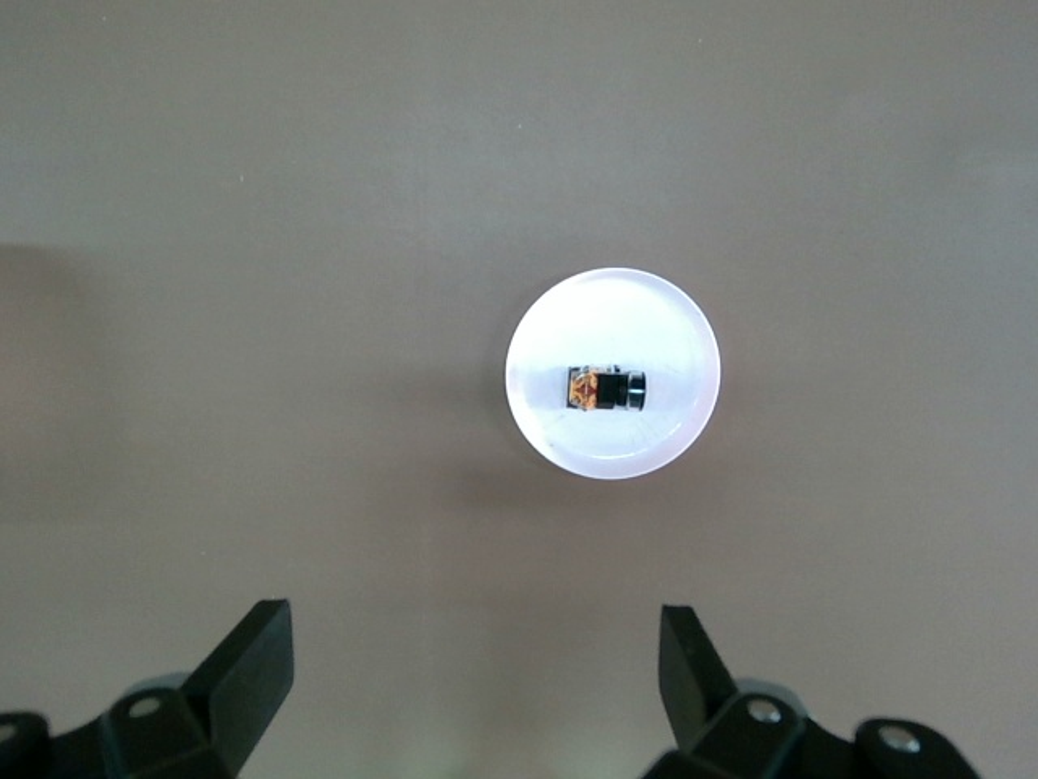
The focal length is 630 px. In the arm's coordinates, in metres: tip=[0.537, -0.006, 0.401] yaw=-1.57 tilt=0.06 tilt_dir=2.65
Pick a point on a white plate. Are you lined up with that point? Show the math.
White plate: pixel (625, 317)
Spot straight below the gripper: (518, 385)
Offset right in the image ≈ 0.094 m
Offset up in the image ≈ 0.058 m
Image right, in the arm's axes = (cos(yaw), sin(yaw)) = (cos(-1.57), sin(-1.57)) = (0.001, -1.000)
Image up, in the arm's axes = (-sin(yaw), cos(yaw)) = (1.000, 0.001)
Move = offset right * image right + offset up * image up = 0.094 * (0.001, -1.000) + 0.058 * (1.000, 0.001) = (0.058, -0.094) m
Goal = tip + move = (0.537, -0.006) + (0.058, -0.094) = (0.595, -0.100) m
Length of the move = sqrt(0.058^2 + (-0.094)^2) = 0.110 m
Lined up (within 0.02 m)? 0.110 >= 0.02, so no
